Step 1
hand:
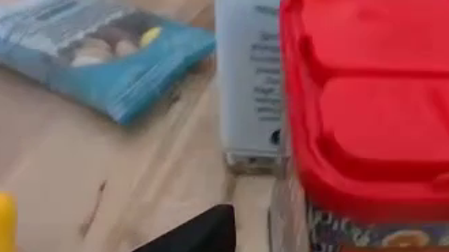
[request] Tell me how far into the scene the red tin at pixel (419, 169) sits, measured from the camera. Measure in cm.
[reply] 5.8 cm.
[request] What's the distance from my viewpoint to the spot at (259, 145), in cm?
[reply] 15.4 cm.
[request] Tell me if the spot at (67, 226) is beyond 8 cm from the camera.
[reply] Yep.
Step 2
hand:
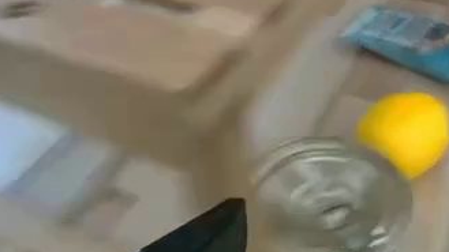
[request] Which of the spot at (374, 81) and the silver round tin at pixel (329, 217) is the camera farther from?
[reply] The spot at (374, 81).
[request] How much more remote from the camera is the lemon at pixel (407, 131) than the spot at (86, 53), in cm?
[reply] 14.8 cm.
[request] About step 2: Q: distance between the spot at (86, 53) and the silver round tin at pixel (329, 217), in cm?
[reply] 15.5 cm.
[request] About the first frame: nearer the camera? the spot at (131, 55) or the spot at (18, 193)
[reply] The spot at (18, 193).
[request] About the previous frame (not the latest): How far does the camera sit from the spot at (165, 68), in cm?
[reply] 19.7 cm.
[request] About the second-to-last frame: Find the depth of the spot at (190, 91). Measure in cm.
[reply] 21.4 cm.
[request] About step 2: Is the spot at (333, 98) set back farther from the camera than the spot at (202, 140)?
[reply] Yep.
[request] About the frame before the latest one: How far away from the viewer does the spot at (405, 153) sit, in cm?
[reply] 5.9 cm.
